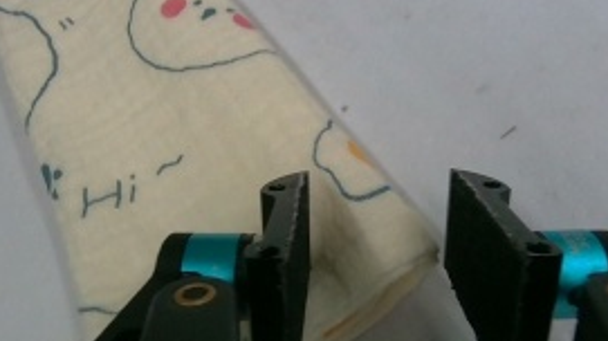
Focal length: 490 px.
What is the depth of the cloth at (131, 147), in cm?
12.7
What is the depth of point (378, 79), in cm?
13.9
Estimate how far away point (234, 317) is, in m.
0.062
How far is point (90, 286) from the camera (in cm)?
10.9
